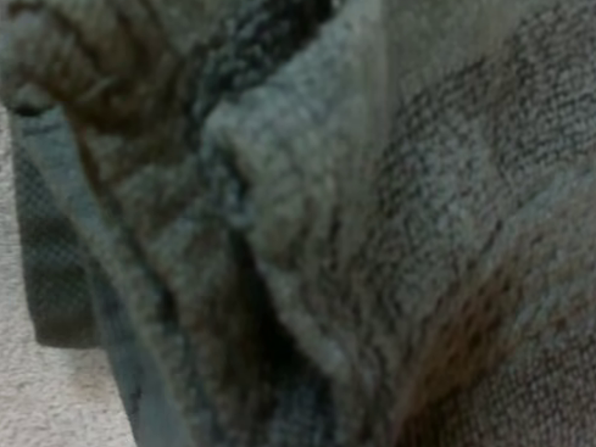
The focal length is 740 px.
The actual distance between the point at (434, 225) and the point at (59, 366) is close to fifteen centimetres.
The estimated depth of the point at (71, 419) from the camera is twenty-four centimetres.
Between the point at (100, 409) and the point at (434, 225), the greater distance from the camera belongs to the point at (100, 409).
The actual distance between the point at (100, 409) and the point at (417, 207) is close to fifteen centimetres.
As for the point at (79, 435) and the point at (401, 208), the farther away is the point at (79, 435).
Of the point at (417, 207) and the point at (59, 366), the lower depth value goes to the point at (417, 207).
